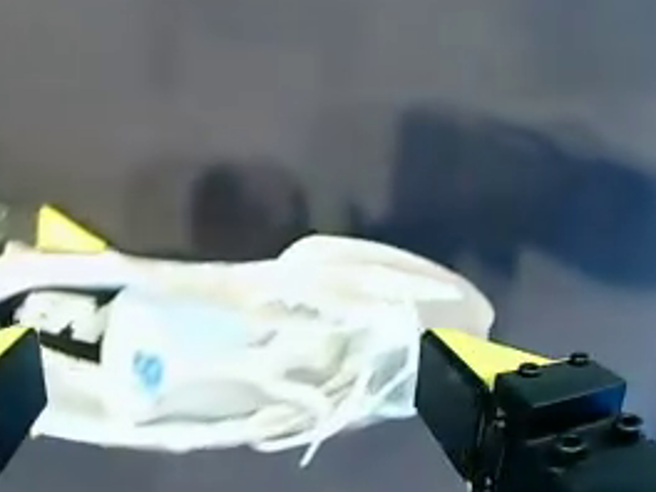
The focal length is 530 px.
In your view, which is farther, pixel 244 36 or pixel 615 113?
pixel 615 113

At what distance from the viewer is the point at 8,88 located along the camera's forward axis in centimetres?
25.9

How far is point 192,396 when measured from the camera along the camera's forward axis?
0.712 ft

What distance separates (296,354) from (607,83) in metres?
0.325

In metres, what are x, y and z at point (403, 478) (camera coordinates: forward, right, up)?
(0.340, 0.058, -0.163)

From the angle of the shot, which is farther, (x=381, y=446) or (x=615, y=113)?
(x=615, y=113)

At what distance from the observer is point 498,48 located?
1.108ft

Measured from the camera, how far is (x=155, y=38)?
28.0 centimetres

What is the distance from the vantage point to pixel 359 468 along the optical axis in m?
0.331

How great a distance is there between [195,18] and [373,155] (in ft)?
0.452

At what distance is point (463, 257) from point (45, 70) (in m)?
0.287

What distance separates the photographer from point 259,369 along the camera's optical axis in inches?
8.83

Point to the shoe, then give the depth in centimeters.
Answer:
(224, 339), 21.3 centimeters

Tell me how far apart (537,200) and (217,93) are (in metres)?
0.231

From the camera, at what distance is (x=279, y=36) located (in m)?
0.299

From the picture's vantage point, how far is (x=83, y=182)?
27.6cm

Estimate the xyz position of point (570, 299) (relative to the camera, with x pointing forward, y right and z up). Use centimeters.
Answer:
(36.5, 18.3, -4.7)

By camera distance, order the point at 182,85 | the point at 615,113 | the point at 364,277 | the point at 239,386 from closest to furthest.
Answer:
the point at 239,386
the point at 364,277
the point at 182,85
the point at 615,113
